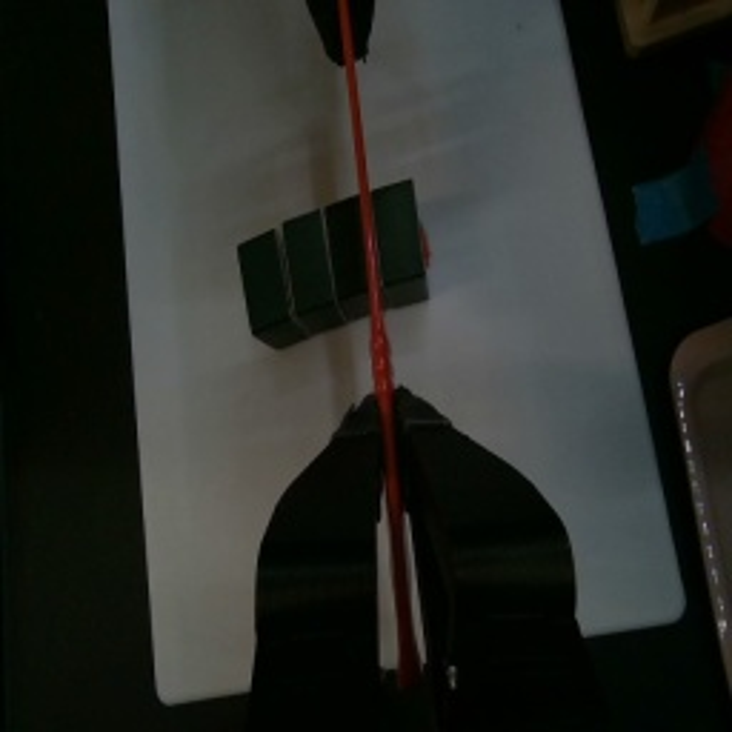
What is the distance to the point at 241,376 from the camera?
24.6cm

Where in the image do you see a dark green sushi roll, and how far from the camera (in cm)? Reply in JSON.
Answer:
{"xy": [338, 267], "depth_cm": 19.8}

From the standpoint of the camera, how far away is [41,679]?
247mm

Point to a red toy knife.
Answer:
[370,250]

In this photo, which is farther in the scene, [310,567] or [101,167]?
[101,167]

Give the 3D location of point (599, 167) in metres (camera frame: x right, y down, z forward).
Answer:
(0.115, -0.075, 0.222)

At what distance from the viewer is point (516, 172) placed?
23.0 centimetres

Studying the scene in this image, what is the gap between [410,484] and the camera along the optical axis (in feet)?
0.34

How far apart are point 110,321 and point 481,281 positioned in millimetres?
216

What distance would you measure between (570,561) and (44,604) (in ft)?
0.96

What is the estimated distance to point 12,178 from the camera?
289 millimetres

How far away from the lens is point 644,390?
8.17 inches

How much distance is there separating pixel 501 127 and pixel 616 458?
0.450 feet

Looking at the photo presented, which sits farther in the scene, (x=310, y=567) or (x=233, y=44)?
(x=233, y=44)

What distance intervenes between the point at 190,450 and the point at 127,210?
12.0 centimetres

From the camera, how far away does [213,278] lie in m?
0.26

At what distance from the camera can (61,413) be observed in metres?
0.26

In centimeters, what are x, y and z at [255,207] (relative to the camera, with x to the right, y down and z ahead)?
(-6.5, -6.8, 25.6)

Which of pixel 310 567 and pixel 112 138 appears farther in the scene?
pixel 112 138
